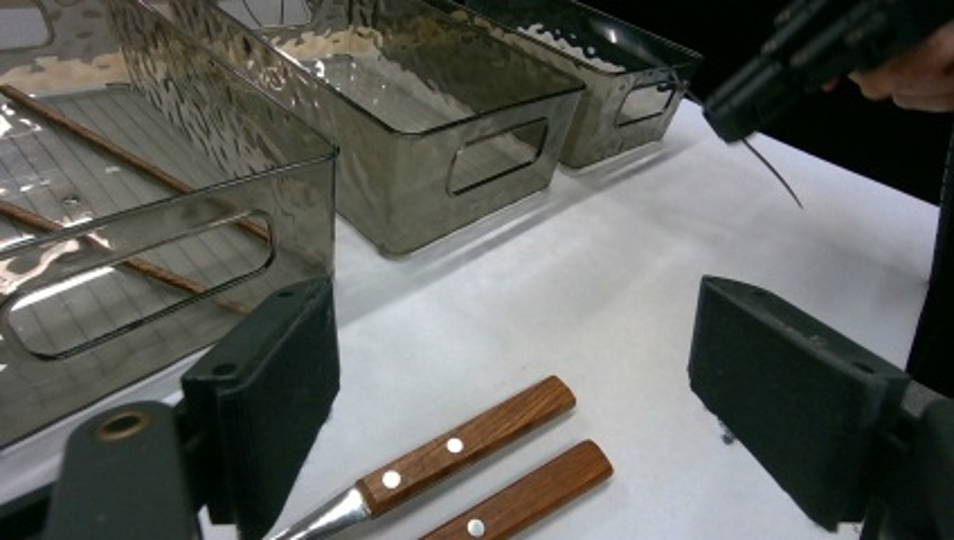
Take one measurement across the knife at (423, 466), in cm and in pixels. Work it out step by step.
Actual span ≈ 1.3 cm
Edges: (414, 450), (433, 484)
Span in the image = sqrt((433 - 414)^2 + (484 - 450)^2) = 39 px
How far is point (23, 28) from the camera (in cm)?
29.9
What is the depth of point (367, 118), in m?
0.22
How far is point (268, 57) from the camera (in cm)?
26.9
